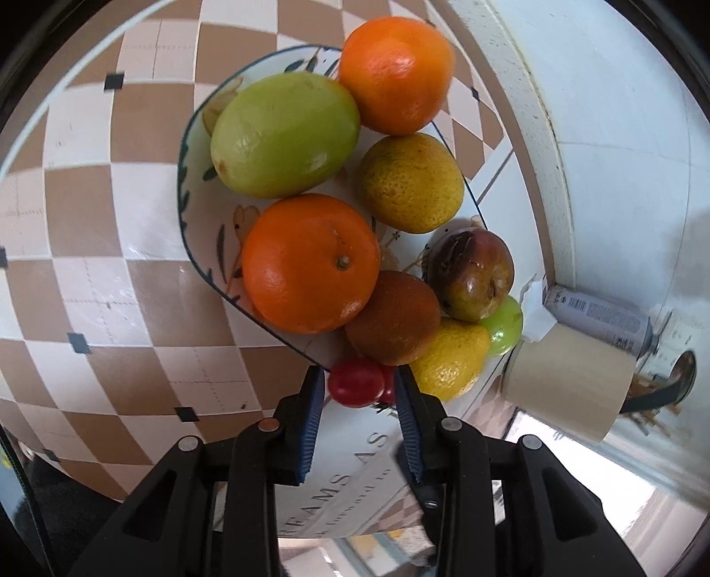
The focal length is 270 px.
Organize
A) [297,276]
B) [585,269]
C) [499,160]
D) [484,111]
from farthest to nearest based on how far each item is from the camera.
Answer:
[585,269] > [499,160] > [484,111] > [297,276]

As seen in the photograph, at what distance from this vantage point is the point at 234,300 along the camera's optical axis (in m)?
0.112

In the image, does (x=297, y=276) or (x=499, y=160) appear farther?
(x=499, y=160)

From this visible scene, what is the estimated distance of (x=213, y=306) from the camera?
0.133 meters

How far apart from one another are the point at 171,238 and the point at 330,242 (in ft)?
0.279

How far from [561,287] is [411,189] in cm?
45.0

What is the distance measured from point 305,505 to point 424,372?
19.9 centimetres

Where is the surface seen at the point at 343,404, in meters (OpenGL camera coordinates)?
(-0.007, -0.056, -0.140)

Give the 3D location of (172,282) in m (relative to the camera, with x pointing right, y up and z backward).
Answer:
(-0.095, 0.010, -0.117)

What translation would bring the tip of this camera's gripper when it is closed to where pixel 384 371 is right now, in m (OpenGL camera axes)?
(0.015, -0.003, -0.014)

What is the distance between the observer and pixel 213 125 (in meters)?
0.086

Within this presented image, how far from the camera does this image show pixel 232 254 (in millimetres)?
117

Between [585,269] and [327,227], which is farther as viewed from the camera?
[585,269]

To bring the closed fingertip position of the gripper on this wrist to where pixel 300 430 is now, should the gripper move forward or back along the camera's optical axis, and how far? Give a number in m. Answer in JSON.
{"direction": "back", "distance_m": 0.053}

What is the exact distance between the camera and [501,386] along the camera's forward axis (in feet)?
1.263

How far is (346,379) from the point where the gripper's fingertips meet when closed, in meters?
0.009

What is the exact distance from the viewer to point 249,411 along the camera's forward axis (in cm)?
16.1

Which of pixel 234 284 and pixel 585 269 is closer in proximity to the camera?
pixel 234 284

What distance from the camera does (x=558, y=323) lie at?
344mm

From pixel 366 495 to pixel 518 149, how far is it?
0.459m

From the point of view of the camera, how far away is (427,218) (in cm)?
12.7

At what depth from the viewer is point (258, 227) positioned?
0.098 meters

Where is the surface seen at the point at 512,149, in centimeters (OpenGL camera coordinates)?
(18.1, 17.7, -24.3)

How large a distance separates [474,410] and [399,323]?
0.996 ft

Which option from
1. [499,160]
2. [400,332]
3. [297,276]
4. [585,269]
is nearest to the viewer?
[297,276]

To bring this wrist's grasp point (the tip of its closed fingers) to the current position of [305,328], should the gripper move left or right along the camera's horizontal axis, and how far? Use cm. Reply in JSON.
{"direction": "left", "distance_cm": 2.1}

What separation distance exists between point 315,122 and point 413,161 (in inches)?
2.06
